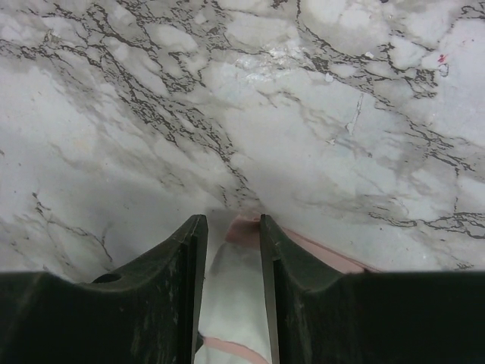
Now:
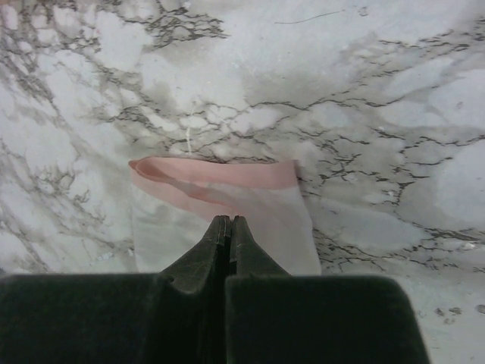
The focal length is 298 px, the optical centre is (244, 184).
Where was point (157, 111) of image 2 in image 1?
out of view
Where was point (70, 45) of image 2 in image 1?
[333, 66]
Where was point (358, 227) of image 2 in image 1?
out of view
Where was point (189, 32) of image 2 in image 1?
out of view
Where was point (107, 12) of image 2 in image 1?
out of view
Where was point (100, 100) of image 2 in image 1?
[389, 185]
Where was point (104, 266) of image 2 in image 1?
out of view
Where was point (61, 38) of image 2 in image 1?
[310, 46]
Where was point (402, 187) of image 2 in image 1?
out of view
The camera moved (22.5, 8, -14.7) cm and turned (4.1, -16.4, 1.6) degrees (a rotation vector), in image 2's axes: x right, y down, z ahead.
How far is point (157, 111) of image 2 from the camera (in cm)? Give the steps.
Match in image 1: out of view, so can't triangulate
Depth ≈ 22.6 cm
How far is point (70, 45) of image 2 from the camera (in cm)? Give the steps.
Match in image 1: (333, 66)
Lens distortion: small
With the camera's turn undone = (333, 66) rotated by (-4.1, 16.4, -1.6) degrees = (430, 72)
Parallax in x = 430 − 70 = 360 px
Pixels from centre = 430 − 244 = 186 px
Depth = (focal length × move right − pixels from centre × move ahead) ÷ parallax = (298 × 22.5 − 186 × (-14.7)) ÷ 360 = (6705 − (-2734.2)) ÷ 360 = 9439.2 ÷ 360 = 26.2 cm
